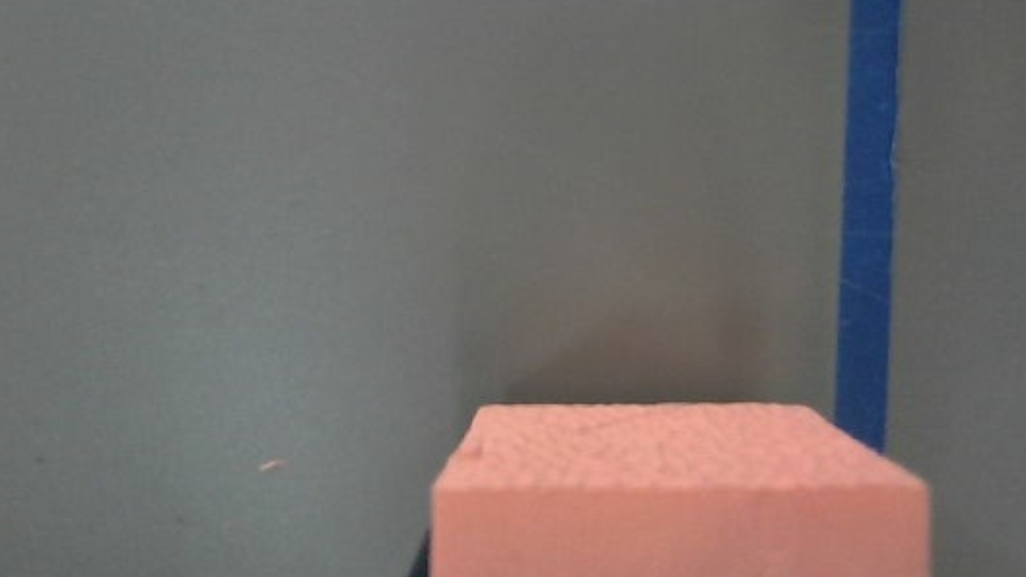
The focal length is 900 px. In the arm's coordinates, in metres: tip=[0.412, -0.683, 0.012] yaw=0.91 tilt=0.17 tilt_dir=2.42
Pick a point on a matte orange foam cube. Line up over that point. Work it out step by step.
Matte orange foam cube: at (615, 539)
Where the gripper would land: (644, 535)
Error right in the picture ≈ -0.007 m
Error up in the picture ≈ 0.014 m
Picture right, in the arm's axes = (cos(yaw), sin(yaw)) = (cos(0.91), sin(0.91)) = (0.614, 0.790)
Picture up, in the arm's axes = (-sin(yaw), cos(yaw)) = (-0.790, 0.614)
Move = error right × picture right + error up × picture up = -0.007 × (0.614, 0.790) + 0.014 × (-0.790, 0.614) = (-0.015, 0.003) m
Goal = tip + move = (0.412, -0.683) + (-0.015, 0.003) = (0.397, -0.680) m
Distance to move = √((-0.015)² + 0.003²) = 0.015 m
Lined up to begin with (within 0.02 m)? 0.015 < 0.02, so yes
